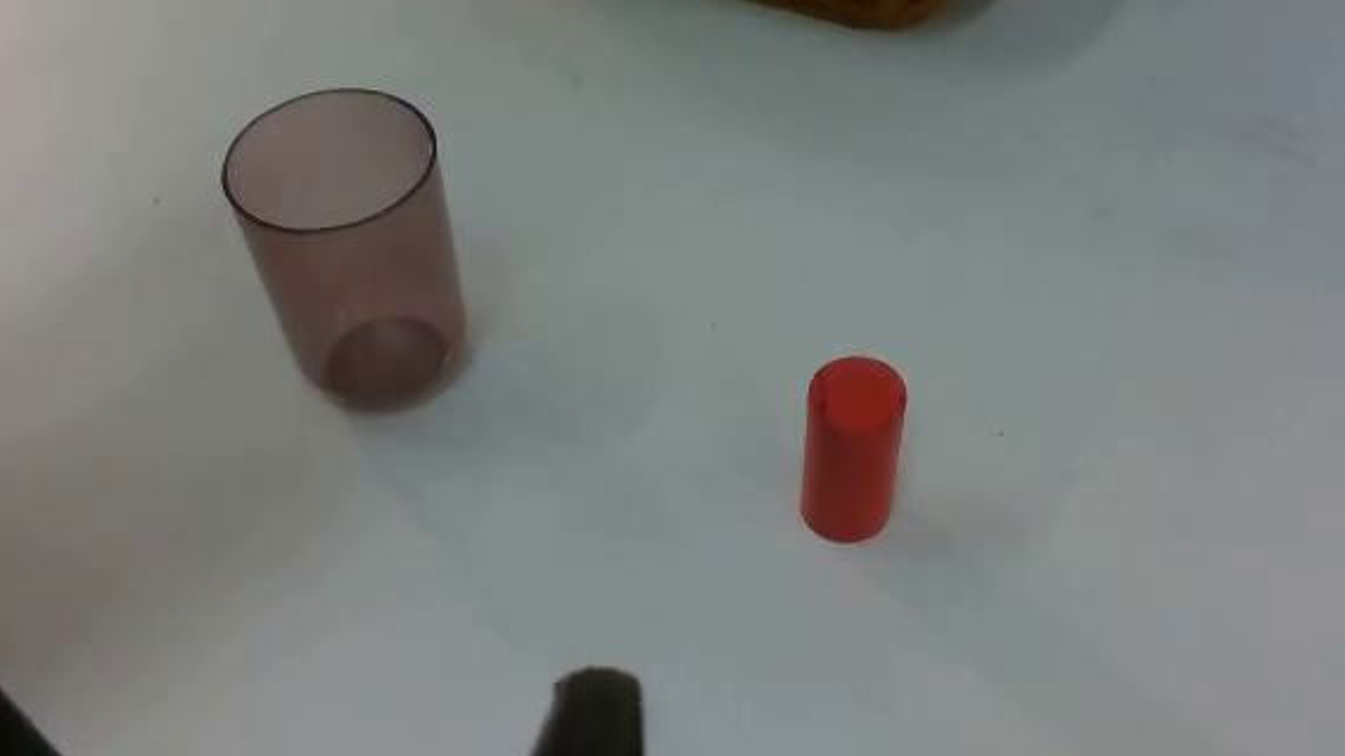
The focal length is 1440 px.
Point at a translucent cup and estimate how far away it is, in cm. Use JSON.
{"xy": [330, 176], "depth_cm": 49.9}
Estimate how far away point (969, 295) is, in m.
0.533
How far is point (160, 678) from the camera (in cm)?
45.2
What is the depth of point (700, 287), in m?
0.545
